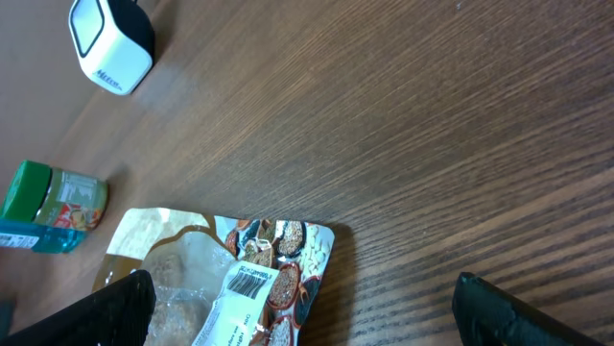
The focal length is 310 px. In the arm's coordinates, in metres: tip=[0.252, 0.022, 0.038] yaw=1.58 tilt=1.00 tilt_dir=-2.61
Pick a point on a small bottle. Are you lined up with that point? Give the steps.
Small bottle: at (56, 197)
Where the gripper would land if lowered vertically: (378, 291)
Offset right in the image: about -0.341 m
Offset up in the image: about 0.094 m
Image right, in the arm's axes = (cos(yaw), sin(yaw)) = (cos(1.58), sin(1.58)) = (-0.009, 1.000)
Image up, in the arm's axes = (-sin(yaw), cos(yaw)) = (-1.000, -0.009)
Move = offset right * image right + offset up * image up = -0.341 * (-0.009, 1.000) + 0.094 * (-1.000, -0.009) = (-0.091, -0.342) m
Target = tip + move = (0.252, 0.022) + (-0.091, -0.342) = (0.161, -0.320) m
Length of the move = sqrt((-0.091)^2 + (-0.342)^2) = 0.354 m
Lined up (within 0.02 m)? 0.354 >= 0.02, so no
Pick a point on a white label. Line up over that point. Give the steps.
White label: at (250, 278)
Where the gripper would land if lowered vertically: (378, 291)
Offset right in the image: about -0.065 m
Offset up in the image: about 0.007 m
Image right, in the arm's axes = (cos(yaw), sin(yaw)) = (cos(1.58), sin(1.58)) = (-0.009, 1.000)
Image up, in the arm's axes = (-sin(yaw), cos(yaw)) = (-1.000, -0.009)
Move = offset right * image right + offset up * image up = -0.065 * (-0.009, 1.000) + 0.007 * (-1.000, -0.009) = (-0.006, -0.065) m
Target = tip + move = (0.252, 0.022) + (-0.006, -0.065) = (0.246, -0.043) m
Length of the move = sqrt((-0.006)^2 + (-0.065)^2) = 0.065 m
Lined up to begin with (within 0.02 m)? 0.065 >= 0.02, so no
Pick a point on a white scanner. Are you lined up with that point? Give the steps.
White scanner: at (109, 24)
Where the gripper would land if lowered vertically: (378, 291)
Offset right in the image: about -0.296 m
Offset up in the image: about 0.302 m
Image right, in the arm's axes = (cos(yaw), sin(yaw)) = (cos(1.58), sin(1.58)) = (-0.009, 1.000)
Image up, in the arm's axes = (-sin(yaw), cos(yaw)) = (-1.000, -0.009)
Move = offset right * image right + offset up * image up = -0.296 * (-0.009, 1.000) + 0.302 * (-1.000, -0.009) = (-0.299, -0.299) m
Target = tip + move = (0.252, 0.022) + (-0.299, -0.299) = (-0.047, -0.277) m
Length of the move = sqrt((-0.299)^2 + (-0.299)^2) = 0.423 m
Lined up (within 0.02 m)? 0.423 >= 0.02, so no
